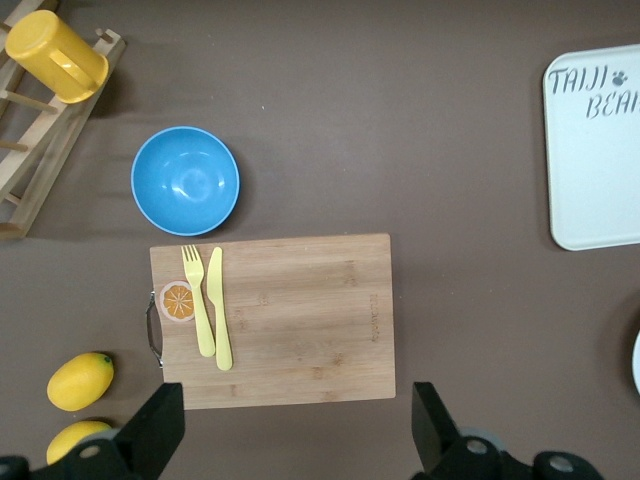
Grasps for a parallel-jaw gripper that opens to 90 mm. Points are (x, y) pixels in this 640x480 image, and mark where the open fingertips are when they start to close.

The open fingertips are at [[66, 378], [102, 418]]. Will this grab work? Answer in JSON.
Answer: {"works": false, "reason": "finger_hits_object"}

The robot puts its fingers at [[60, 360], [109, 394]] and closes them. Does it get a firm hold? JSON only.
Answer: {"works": true}

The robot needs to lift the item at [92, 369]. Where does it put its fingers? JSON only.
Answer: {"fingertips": [[66, 353], [106, 402]]}

